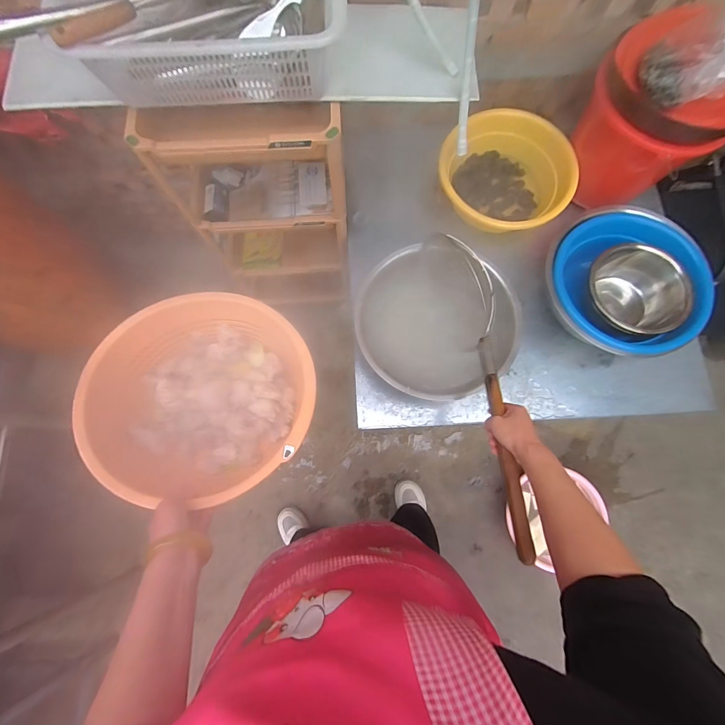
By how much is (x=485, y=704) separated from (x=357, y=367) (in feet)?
2.40

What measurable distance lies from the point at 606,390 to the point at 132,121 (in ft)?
4.01

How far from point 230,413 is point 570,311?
30.98 inches

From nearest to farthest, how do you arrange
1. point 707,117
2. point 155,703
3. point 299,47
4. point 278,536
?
point 155,703
point 299,47
point 707,117
point 278,536

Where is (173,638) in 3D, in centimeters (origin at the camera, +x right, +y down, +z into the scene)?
(-19.9, 29.1, 36.4)

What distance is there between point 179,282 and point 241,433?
1.44 metres

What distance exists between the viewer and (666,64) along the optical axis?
692 mm

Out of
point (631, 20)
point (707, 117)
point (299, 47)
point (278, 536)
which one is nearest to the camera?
point (299, 47)

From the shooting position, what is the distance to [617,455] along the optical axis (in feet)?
4.46

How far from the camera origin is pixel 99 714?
0.31 metres

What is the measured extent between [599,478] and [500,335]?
1.00m

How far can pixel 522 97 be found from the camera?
3.101 feet

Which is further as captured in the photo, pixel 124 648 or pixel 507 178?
pixel 507 178

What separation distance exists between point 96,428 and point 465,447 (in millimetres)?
1210

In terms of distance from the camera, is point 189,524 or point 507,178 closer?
point 189,524

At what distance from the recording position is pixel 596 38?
842mm

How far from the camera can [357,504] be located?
1330 mm

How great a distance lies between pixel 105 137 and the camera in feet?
3.44

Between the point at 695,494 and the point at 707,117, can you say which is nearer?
the point at 707,117

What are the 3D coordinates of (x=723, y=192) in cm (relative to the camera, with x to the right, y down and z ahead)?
(94.6, -44.6, 90.4)

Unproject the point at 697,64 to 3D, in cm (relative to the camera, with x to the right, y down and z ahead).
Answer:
(62.8, -55.9, 64.7)

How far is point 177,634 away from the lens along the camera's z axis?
14.50 inches

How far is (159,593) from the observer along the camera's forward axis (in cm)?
37.9
